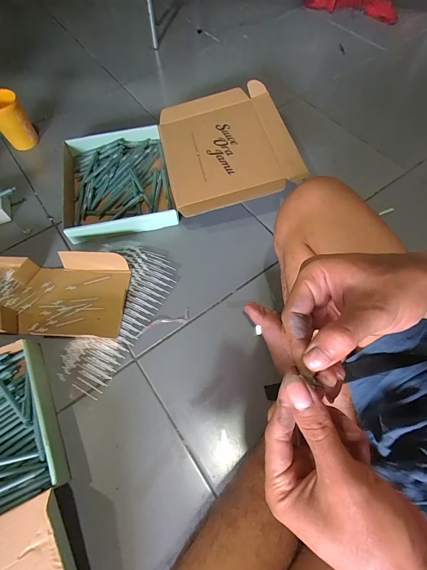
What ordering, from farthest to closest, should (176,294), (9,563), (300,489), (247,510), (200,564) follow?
(176,294) → (9,563) → (247,510) → (200,564) → (300,489)

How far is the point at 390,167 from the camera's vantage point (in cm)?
78.4

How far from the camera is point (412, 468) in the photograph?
328 mm

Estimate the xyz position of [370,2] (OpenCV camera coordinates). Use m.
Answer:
(0.560, -1.006, 1.052)

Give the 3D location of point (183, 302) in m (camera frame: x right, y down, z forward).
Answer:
(-0.064, 0.036, 0.621)

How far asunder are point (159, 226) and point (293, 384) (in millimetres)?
575

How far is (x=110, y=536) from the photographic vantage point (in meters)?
0.453

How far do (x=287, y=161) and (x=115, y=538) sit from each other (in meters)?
0.778

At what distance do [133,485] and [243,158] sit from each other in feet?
2.268

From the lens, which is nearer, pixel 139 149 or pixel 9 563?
pixel 9 563

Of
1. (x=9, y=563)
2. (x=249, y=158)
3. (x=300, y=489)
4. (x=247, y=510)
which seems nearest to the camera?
(x=300, y=489)

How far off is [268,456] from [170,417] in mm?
361

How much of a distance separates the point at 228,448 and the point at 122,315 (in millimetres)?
321

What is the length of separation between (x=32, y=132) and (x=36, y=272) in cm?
44.6

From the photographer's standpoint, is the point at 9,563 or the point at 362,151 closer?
the point at 9,563

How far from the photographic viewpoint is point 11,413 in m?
0.506

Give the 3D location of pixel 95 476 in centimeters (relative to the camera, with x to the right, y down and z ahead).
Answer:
(-19.6, 31.8, 49.1)

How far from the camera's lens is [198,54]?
110.6 cm

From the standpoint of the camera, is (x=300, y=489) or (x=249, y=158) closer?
(x=300, y=489)

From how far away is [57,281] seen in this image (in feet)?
2.102

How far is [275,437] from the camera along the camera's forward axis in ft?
0.654

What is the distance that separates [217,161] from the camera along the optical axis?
2.301 ft

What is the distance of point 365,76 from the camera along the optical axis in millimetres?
1003
